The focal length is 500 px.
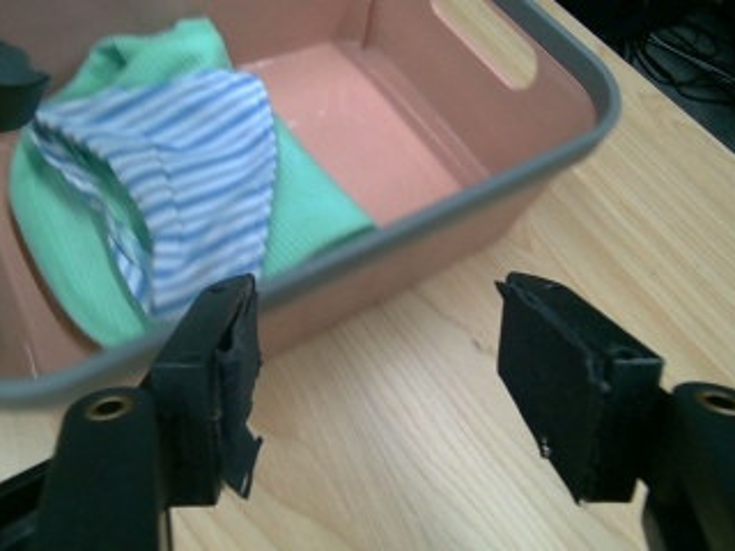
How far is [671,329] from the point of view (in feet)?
0.892

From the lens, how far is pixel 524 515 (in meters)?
0.213

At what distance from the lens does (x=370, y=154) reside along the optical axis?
0.289 metres

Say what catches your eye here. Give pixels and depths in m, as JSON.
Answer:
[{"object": "bin", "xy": [550, 173], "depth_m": 0.199}]

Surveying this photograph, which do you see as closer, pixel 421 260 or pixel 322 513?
pixel 322 513

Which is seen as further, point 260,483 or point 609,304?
point 609,304

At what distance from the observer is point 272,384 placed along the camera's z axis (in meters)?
0.220

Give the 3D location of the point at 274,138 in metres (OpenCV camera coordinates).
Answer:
(-0.045, -0.066, 0.240)

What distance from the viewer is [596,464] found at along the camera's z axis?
0.073 m

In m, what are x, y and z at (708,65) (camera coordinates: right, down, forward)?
(1.007, -0.623, 1.534)

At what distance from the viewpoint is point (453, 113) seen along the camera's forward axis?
0.989 feet

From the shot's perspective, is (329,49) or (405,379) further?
(329,49)

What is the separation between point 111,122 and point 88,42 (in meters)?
0.051

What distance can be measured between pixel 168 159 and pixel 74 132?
0.140 feet

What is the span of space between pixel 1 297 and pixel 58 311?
0.023 metres

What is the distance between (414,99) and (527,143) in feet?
0.281

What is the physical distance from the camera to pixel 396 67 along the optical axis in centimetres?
32.3

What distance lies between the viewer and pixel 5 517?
59mm
